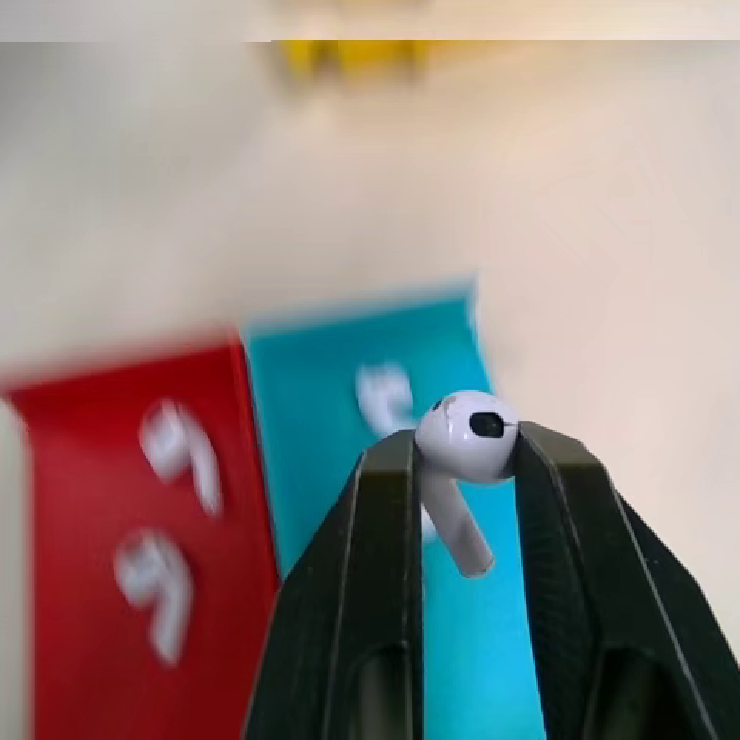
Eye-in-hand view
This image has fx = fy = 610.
width (the earbud at 150,566): 1.8 cm.
max dimension of the earbud at 150,566: 3.5 cm.
